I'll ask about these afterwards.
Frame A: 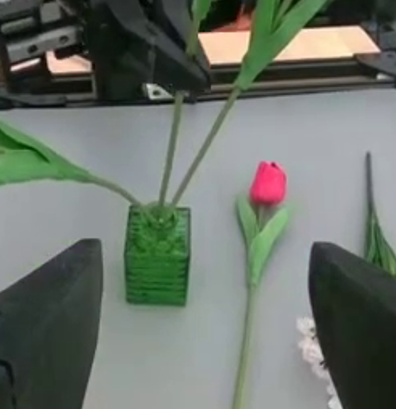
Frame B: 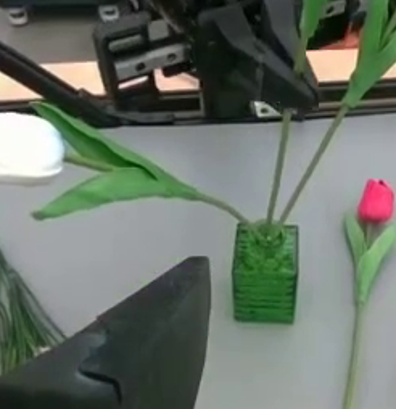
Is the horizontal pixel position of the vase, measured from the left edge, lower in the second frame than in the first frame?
no

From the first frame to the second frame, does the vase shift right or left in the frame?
right

